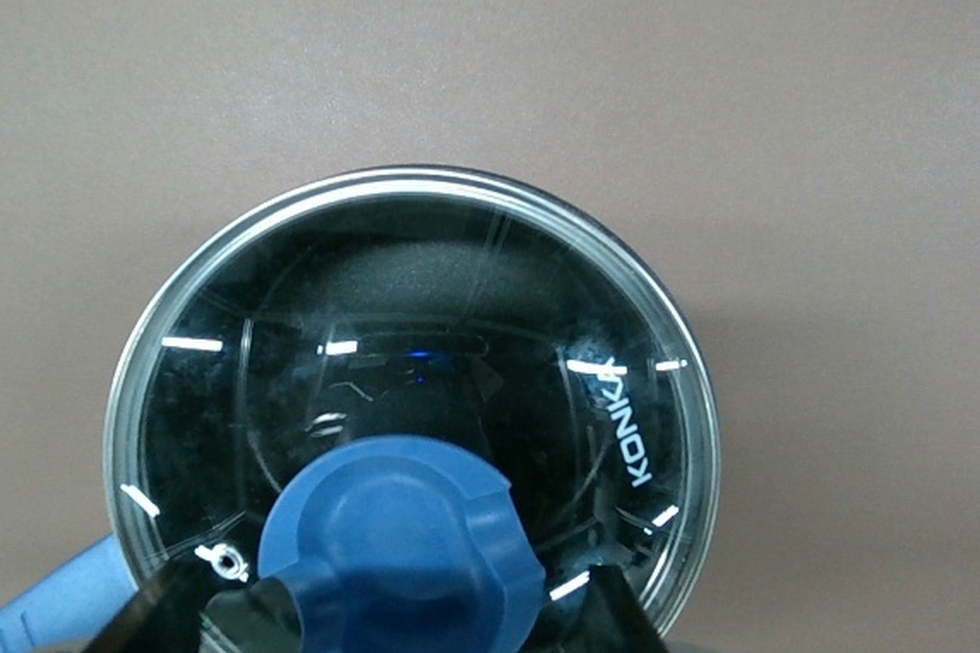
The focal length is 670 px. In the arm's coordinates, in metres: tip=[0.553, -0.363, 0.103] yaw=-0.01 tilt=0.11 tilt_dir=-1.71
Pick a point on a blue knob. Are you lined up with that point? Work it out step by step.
Blue knob: at (393, 568)
Spot straight below the gripper: (395, 577)
Gap right in the picture ~ 0.002 m
Gap up in the picture ~ 0.014 m
Picture right, in the arm's axes = (cos(yaw), sin(yaw)) = (cos(-0.01), sin(-0.01)) = (1.000, -0.010)
Picture up, in the arm's axes = (-sin(yaw), cos(yaw)) = (0.010, 1.000)
Move = gap right * picture right + gap up * picture up = 0.002 * (1.000, -0.010) + 0.014 * (0.010, 1.000) = (0.002, 0.014) m
New position = tip + move = (0.553, -0.363) + (0.002, 0.014) = (0.555, -0.349) m
Distance to move = sqrt(0.002**2 + 0.014**2) = 0.014 m
Lined up (within 0.02 m)? 0.014 < 0.02, so yes
